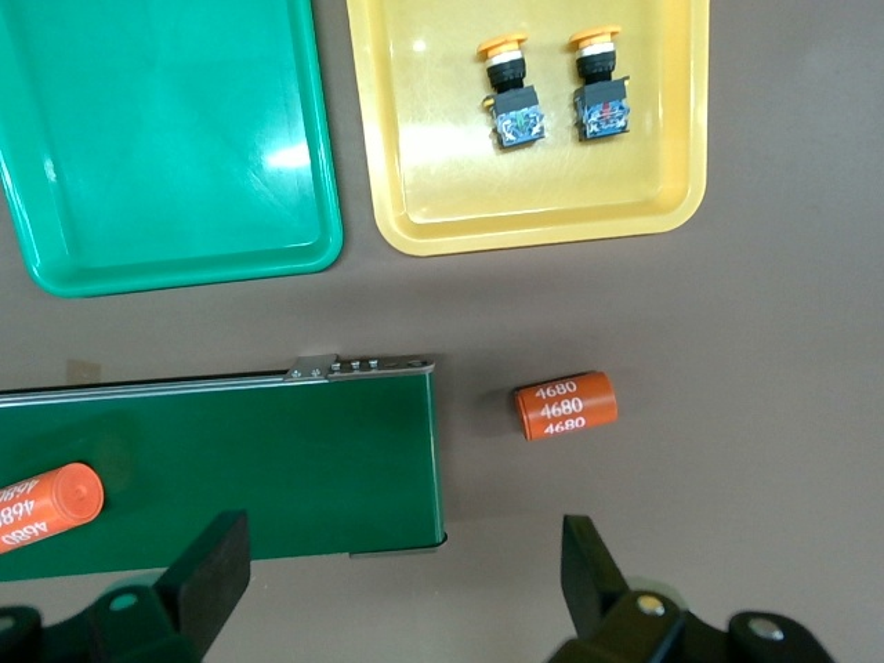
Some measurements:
Query: Is the green tray near column 167, row 155's pixel x-coordinate less than half the image width?
(1) yes (2) no
Result: 1
Query: Is the statement 'the orange cylinder near column 42, row 507 is to the left of the gripper, as the camera sees it' true or false?
(1) true (2) false
Result: 1
Query: Fill the blank with right or left so the sentence is correct for the camera view: 'The gripper is not to the ___ of the orange cylinder near column 42, row 507.'
(1) left (2) right
Result: 1
